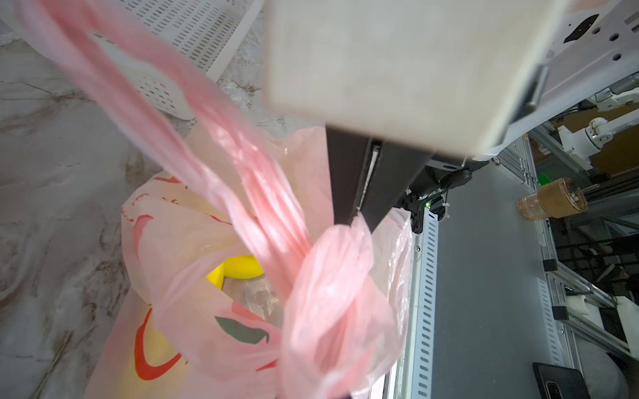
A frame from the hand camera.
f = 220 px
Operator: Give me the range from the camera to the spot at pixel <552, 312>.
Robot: 0.555 m
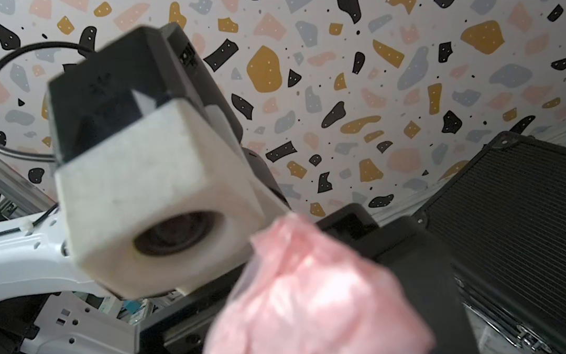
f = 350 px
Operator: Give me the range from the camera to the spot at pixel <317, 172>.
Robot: 0.666 m
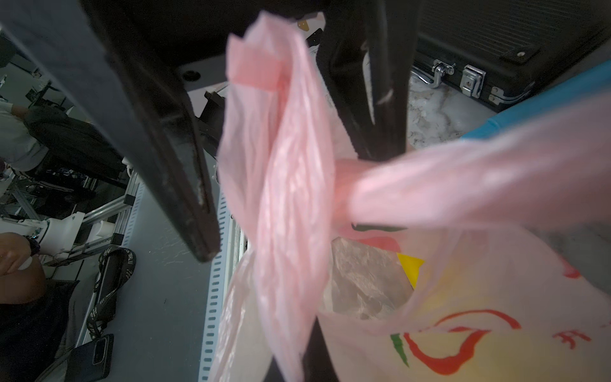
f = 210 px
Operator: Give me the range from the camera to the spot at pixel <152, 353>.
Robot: 0.411 m
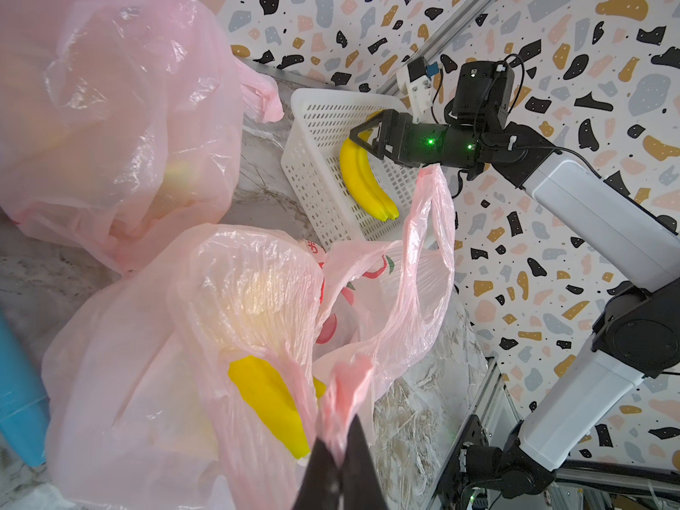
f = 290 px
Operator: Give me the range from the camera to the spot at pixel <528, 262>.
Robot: 0.673 m
